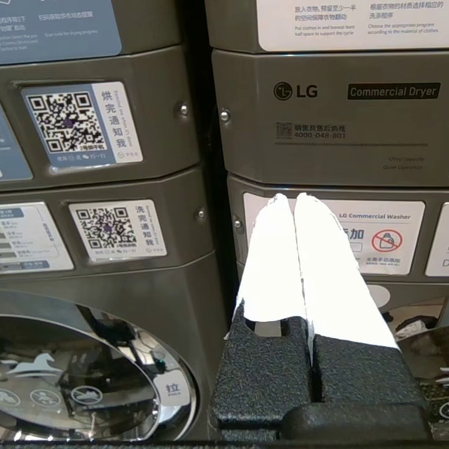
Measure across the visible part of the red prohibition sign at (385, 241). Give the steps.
Real size ≈ 3.5 cm
Edges: (371, 241), (402, 241)
Apparent size = 402 - 371 = 31 px
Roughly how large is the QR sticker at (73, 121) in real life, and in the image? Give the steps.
Real size ≈ 6.4 cm
Edges: (37, 124), (99, 120)
Apparent size = √((99 - 37)² + (124 - 120)²) = 62 px
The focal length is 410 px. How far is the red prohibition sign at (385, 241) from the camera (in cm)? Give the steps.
Depth = focal length × real size / apparent size = 410 × 3.5 / 31 = 46.3 cm
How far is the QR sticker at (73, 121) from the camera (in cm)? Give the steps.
Depth = focal length × real size / apparent size = 410 × 6.4 / 62 = 42.3 cm
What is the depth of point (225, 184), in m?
0.528
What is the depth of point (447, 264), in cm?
48.3
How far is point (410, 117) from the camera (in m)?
0.373
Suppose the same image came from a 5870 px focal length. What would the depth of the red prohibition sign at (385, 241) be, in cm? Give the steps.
Depth = focal length × real size / apparent size = 5870 × 3.5 / 31 = 662.7 cm
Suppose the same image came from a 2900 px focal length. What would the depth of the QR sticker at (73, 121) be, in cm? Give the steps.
Depth = focal length × real size / apparent size = 2900 × 6.4 / 62 = 299.4 cm
